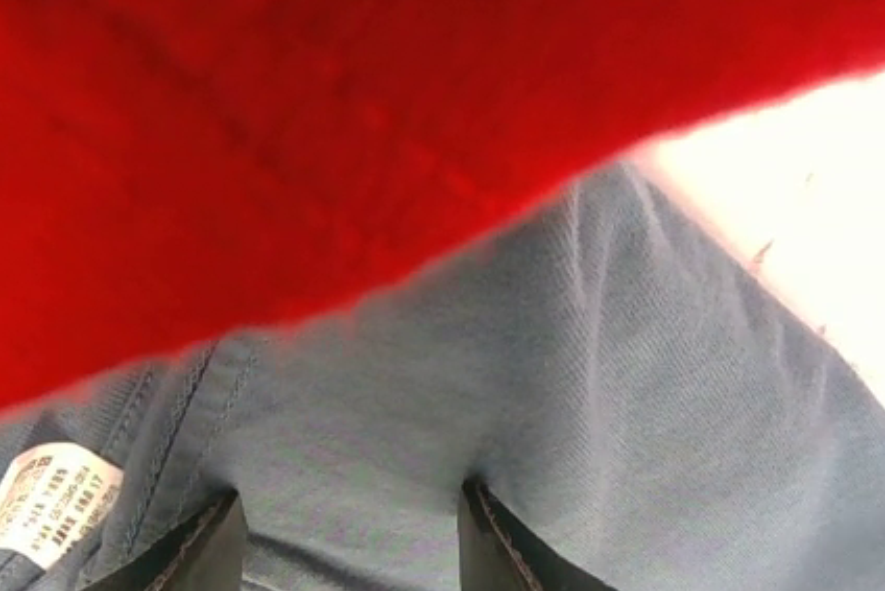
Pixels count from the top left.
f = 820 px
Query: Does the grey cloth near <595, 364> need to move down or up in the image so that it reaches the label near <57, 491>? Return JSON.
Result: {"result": "down"}
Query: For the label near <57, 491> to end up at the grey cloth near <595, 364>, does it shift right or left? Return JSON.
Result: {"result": "right"}
